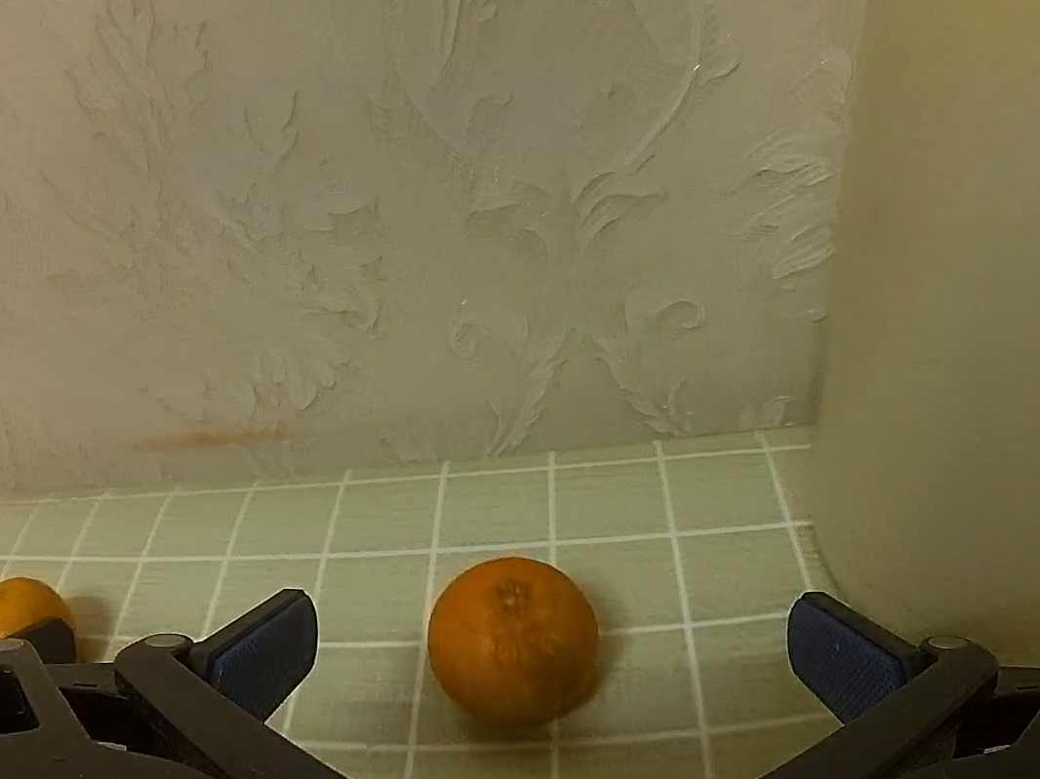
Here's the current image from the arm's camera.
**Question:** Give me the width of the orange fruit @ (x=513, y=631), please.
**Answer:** roughly 4.0 centimeters

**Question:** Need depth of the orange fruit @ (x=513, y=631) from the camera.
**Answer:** roughly 15.9 centimeters

